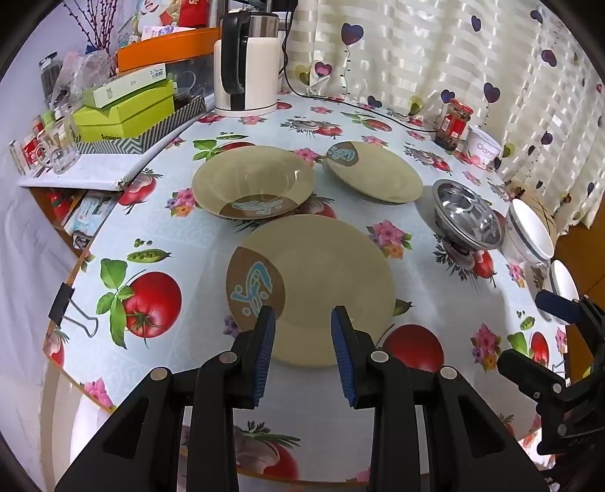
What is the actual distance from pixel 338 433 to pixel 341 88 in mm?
709

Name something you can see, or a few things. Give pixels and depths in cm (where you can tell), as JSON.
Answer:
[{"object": "curtain", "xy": [435, 49]}, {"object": "round table", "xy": [212, 242], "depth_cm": 22.5}]

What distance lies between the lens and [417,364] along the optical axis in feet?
0.56

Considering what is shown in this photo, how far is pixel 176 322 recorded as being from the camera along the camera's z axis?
0.569 feet

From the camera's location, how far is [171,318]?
0.17 meters

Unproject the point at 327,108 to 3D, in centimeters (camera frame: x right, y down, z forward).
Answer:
(6.6, -36.1, 49.6)

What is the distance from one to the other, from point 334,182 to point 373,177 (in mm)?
63

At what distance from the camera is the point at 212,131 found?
0.37 metres

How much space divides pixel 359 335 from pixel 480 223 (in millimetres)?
316

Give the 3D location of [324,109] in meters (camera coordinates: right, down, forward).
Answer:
(0.057, -0.355, 0.490)

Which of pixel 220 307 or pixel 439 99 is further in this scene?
pixel 439 99

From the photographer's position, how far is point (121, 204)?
241 millimetres

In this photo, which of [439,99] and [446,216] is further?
[439,99]

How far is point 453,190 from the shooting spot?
28.0 centimetres

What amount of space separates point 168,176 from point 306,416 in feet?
1.09

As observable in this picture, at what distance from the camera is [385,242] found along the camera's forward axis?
250mm

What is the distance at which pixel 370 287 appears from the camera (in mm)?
205
